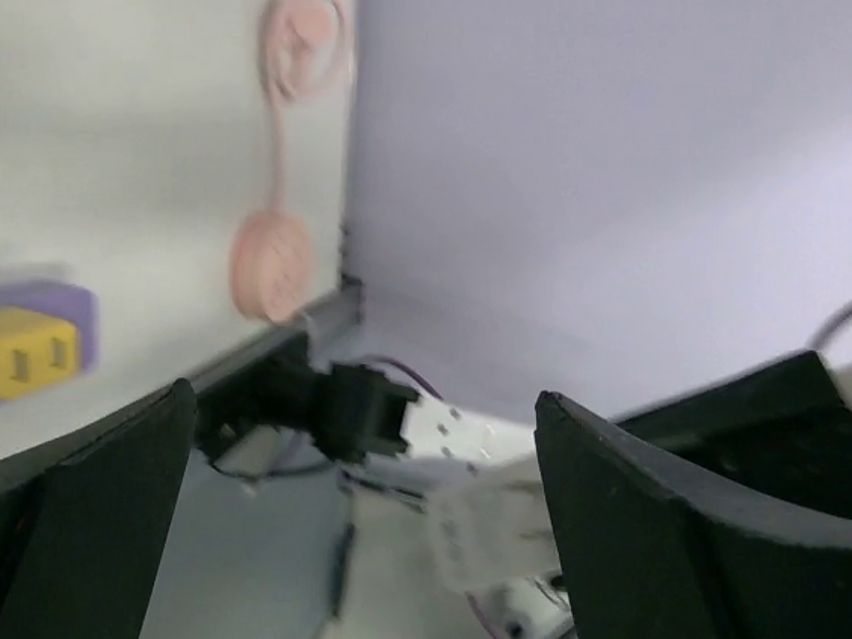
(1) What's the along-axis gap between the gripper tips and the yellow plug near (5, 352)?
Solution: Close to 5.3 centimetres.
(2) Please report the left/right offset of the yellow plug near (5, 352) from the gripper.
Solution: Just about 14.1 centimetres left.
